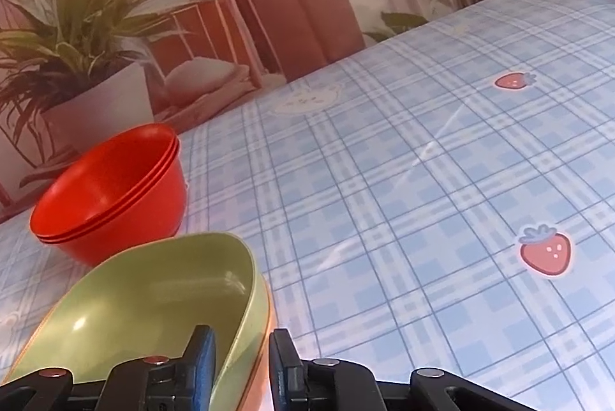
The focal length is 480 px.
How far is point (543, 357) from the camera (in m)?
0.15
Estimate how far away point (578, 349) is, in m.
0.14
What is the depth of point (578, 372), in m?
0.14
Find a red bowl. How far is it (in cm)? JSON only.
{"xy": [152, 218], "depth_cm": 29.3}
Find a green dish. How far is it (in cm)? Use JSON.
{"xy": [141, 305], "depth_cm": 20.1}
